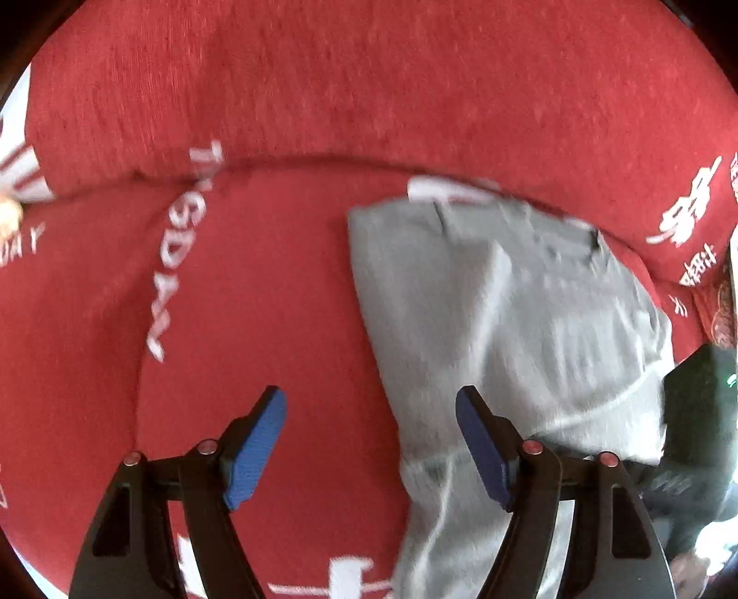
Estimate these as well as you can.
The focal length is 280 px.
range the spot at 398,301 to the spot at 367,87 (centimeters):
16.0
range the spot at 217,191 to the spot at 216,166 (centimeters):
3.5
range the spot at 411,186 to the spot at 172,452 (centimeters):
27.4
